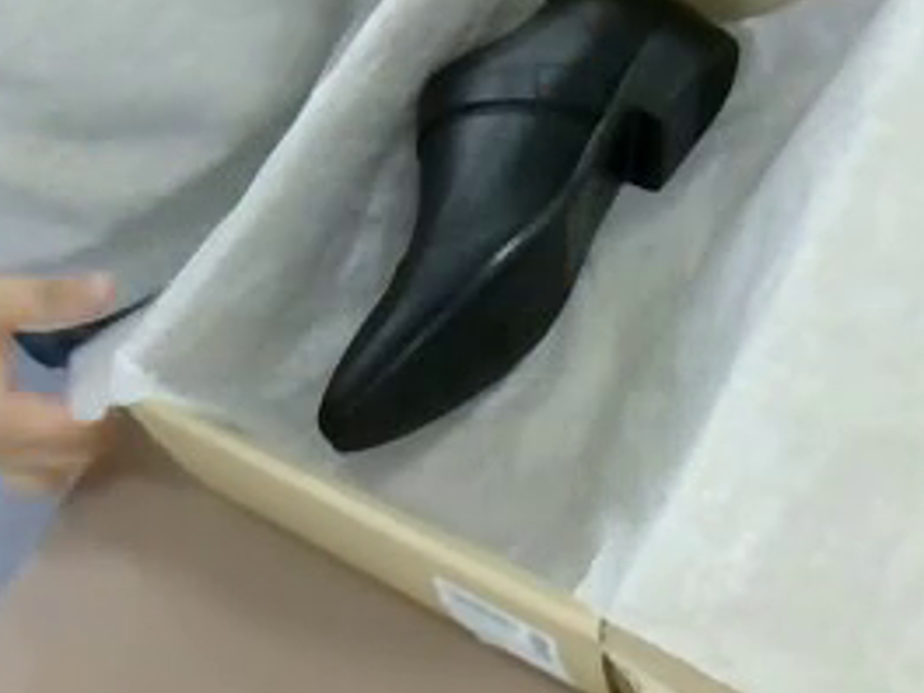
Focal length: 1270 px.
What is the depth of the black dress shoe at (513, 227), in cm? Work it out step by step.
Physical span ≈ 8.9 cm
Edge pixels: (418, 151), (577, 277)
Span in pixels = sqrt((577 - 418)^2 + (277 - 151)^2) = 203 px
Distance = focal length * physical span / span in pixels = 1270 * 8.9 / 203 = 55.7 cm
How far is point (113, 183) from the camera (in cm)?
68.4
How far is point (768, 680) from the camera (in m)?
0.398
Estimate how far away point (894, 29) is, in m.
0.462
